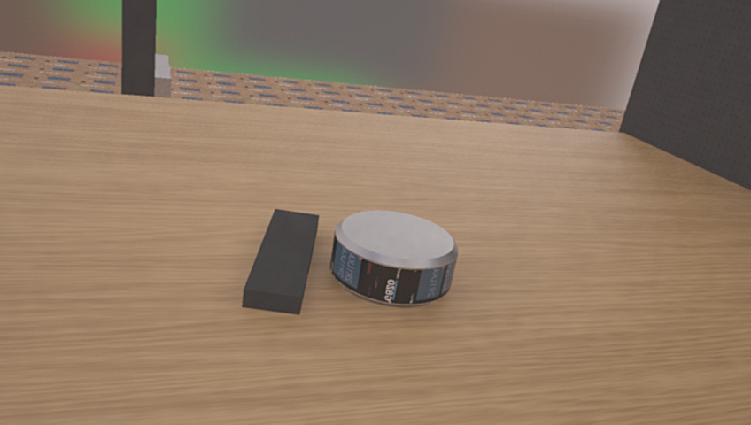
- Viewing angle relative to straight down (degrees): 68
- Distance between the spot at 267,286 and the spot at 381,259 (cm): 7
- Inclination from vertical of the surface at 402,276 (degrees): 0
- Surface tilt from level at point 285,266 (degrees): 0
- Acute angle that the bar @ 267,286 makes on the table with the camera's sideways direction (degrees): 90
